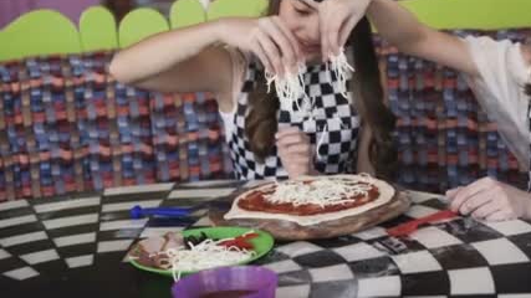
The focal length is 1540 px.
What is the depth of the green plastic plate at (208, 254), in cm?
237.5
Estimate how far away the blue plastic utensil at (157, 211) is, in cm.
257.7
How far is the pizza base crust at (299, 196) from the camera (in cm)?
244.0
